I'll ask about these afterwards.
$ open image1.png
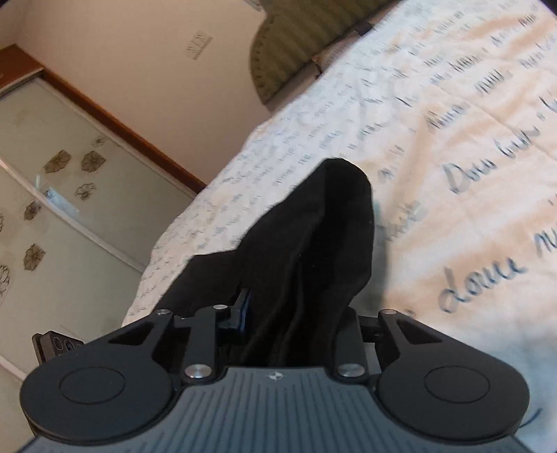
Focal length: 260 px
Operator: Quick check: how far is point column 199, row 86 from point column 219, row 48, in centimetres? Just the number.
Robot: 25.9
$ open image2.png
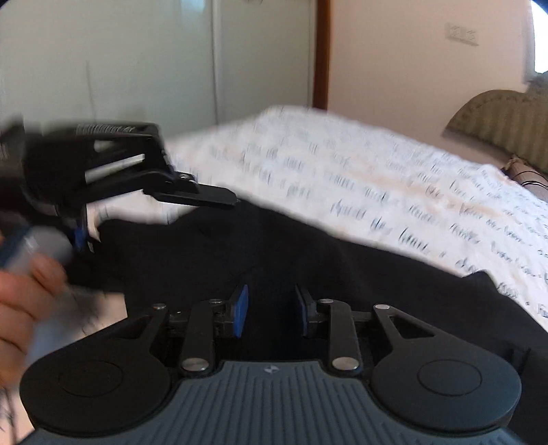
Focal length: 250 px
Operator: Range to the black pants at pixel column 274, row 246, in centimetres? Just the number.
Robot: 19.2
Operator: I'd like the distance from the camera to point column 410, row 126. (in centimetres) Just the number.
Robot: 117.3
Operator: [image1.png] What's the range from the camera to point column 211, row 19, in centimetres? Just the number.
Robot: 100.8
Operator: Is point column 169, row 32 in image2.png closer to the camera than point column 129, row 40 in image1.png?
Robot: Yes.
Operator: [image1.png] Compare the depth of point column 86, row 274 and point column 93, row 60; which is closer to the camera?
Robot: point column 86, row 274
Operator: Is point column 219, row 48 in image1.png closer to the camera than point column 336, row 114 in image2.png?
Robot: Yes.
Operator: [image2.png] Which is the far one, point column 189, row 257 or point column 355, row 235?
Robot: point column 355, row 235
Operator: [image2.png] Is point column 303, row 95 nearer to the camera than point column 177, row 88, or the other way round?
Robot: point column 177, row 88
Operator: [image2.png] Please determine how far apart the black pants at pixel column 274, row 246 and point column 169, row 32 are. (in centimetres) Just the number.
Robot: 86.5
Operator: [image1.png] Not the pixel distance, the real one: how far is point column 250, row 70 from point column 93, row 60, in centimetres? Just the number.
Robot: 113.7
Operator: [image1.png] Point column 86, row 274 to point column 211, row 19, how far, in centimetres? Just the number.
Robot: 144.3
